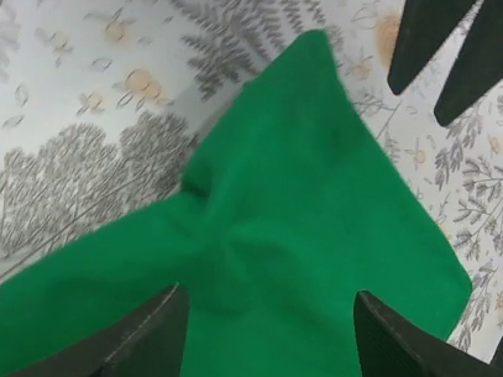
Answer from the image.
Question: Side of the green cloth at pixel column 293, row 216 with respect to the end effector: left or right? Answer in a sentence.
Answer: With the gripper as reference, the green cloth at pixel column 293, row 216 sits to the right.

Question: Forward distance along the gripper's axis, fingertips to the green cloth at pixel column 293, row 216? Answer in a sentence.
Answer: Counting only the direction the gripper points, the green cloth at pixel column 293, row 216 is ahead of the jaw tips by 8.2 cm.

